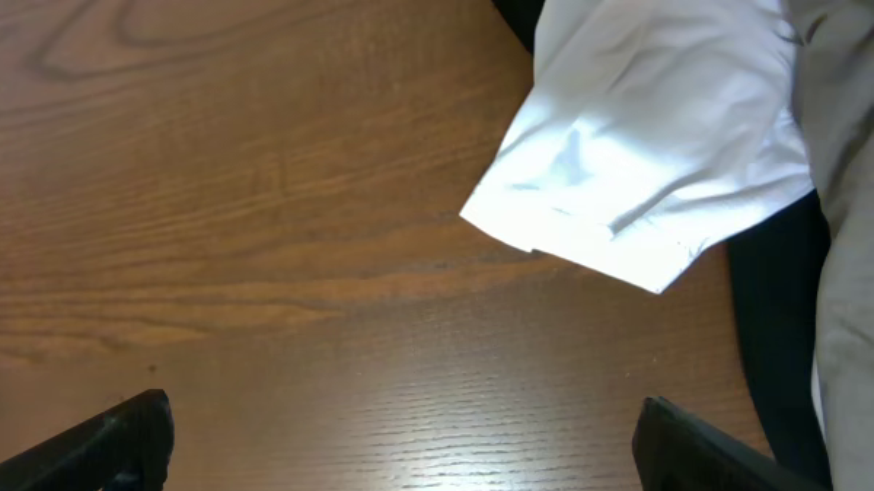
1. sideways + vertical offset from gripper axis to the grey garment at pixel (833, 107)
The alignment correction needed for the grey garment at pixel (833, 107) in the gripper's own frame is 178 mm to the right and 48 mm up.
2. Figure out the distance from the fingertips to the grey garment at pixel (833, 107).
Around 228 mm to the grey garment at pixel (833, 107).
